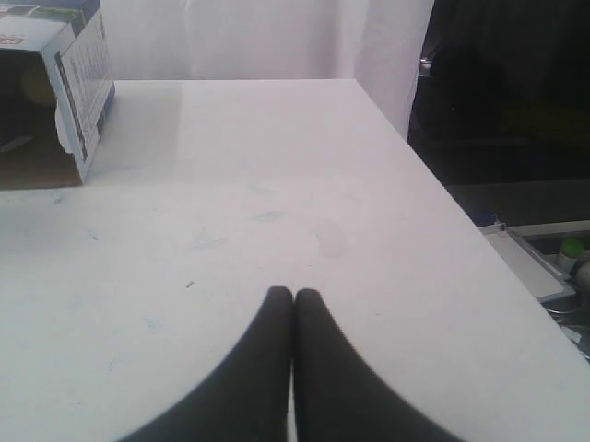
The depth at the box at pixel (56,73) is 406 mm.
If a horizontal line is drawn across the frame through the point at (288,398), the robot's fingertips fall above it.
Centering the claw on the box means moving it 206 mm left and 37 mm up.
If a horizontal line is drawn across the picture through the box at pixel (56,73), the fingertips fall below it.
